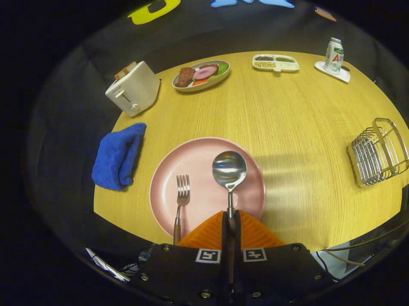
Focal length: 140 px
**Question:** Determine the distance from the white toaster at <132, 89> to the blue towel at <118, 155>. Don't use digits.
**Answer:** Nine inches

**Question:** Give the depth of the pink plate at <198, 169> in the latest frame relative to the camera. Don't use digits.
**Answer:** Ten inches

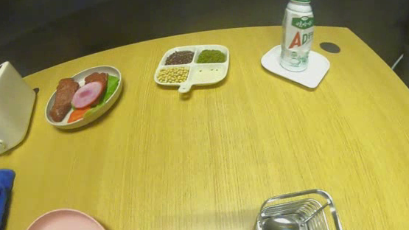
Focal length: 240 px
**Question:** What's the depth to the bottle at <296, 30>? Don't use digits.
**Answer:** Eighteen inches

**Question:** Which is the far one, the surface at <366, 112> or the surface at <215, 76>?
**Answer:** The surface at <215, 76>

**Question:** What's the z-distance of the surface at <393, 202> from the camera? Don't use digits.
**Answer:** Eleven inches

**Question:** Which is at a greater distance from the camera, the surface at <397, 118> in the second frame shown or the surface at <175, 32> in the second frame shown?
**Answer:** The surface at <175, 32> in the second frame shown

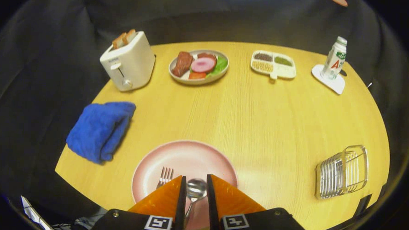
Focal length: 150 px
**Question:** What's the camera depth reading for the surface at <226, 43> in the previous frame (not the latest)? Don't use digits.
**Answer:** Twenty-six inches

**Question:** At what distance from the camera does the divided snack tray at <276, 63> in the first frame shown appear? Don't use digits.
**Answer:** Fourteen inches

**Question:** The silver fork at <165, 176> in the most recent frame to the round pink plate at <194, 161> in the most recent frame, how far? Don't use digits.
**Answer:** Three inches

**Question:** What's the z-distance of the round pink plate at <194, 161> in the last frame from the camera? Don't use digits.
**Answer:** Eleven inches

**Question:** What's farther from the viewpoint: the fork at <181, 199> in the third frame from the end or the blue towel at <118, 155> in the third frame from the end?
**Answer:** The blue towel

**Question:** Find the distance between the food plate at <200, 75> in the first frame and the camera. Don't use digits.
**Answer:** Sixteen inches

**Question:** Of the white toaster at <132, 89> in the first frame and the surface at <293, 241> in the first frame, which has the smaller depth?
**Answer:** The surface at <293, 241> in the first frame

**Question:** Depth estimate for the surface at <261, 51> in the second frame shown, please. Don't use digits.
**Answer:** Twenty-four inches

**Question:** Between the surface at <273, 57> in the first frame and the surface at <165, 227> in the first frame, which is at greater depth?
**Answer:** The surface at <273, 57> in the first frame

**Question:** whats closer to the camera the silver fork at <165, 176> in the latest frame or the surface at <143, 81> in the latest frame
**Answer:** The silver fork at <165, 176> in the latest frame

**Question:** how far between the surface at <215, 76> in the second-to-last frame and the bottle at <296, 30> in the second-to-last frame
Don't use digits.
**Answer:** Eight inches

